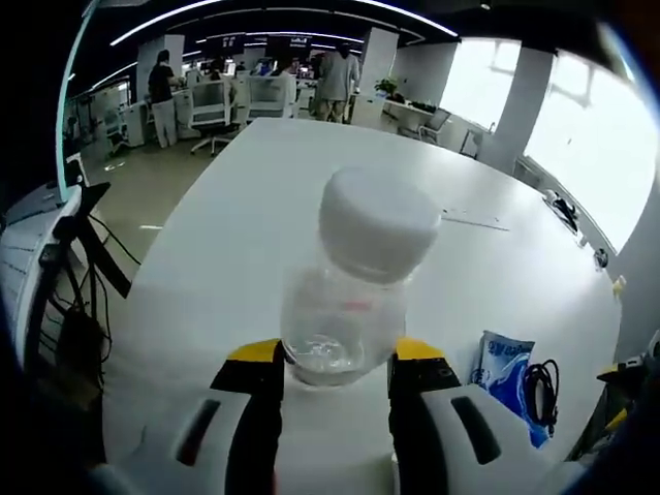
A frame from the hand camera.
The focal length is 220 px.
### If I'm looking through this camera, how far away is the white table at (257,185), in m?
0.367 m.

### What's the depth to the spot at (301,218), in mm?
318 mm.

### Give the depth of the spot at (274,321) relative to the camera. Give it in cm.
20.2 cm.

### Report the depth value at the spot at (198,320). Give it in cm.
18.4 cm.

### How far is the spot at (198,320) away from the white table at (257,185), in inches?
10.3 in.

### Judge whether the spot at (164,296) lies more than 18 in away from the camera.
No.

